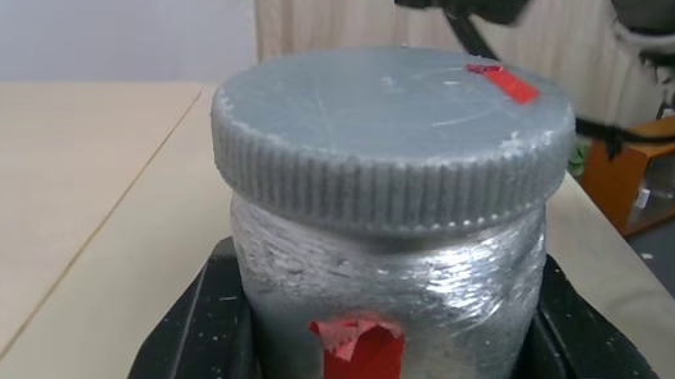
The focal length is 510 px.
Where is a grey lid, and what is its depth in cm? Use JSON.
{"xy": [383, 139], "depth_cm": 5.5}
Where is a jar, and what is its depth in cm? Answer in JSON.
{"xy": [393, 174], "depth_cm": 5.2}
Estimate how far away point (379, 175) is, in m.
0.052
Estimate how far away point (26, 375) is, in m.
0.225
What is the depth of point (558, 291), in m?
0.072
